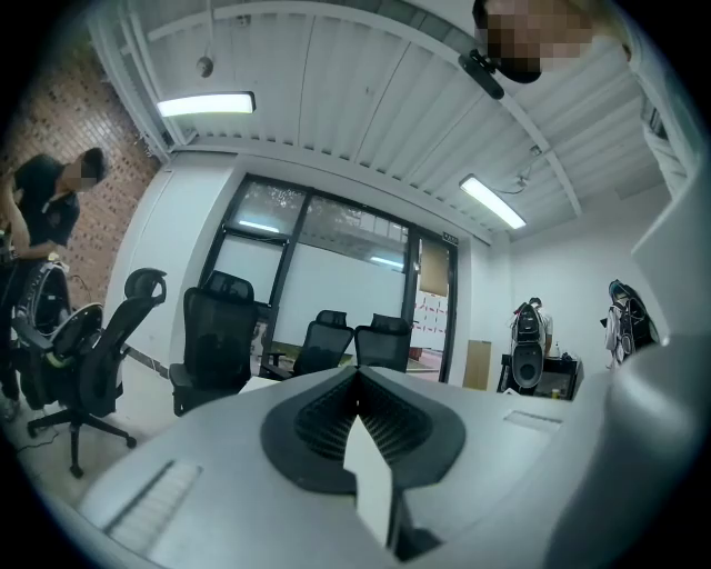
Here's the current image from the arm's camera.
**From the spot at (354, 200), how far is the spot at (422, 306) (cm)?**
175.2 cm.

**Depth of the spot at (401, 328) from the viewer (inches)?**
51.2 in.

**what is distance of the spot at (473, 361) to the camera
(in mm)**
1927 mm.

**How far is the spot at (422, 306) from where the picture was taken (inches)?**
87.4 in.

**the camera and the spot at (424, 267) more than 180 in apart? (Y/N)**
N.

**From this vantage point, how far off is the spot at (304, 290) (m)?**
1.850 m.

